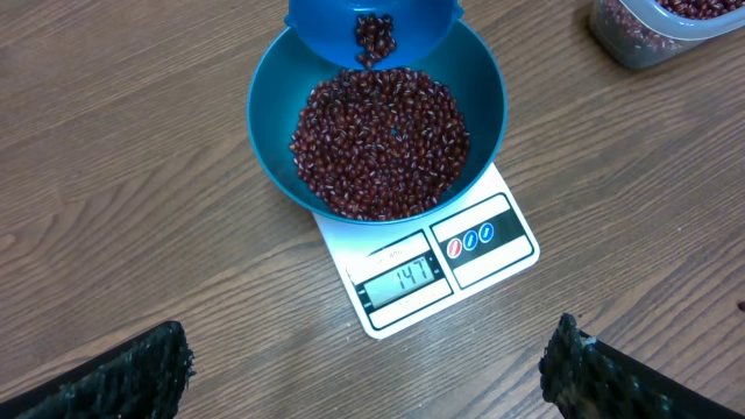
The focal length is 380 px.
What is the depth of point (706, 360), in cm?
28.6
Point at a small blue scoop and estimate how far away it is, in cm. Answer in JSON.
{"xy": [321, 19], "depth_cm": 26.3}
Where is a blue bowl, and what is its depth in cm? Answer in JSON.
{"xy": [459, 64], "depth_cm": 27.7}
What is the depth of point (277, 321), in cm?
30.4
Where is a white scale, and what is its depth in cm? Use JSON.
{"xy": [414, 265], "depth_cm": 29.5}
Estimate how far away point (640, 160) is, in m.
0.333
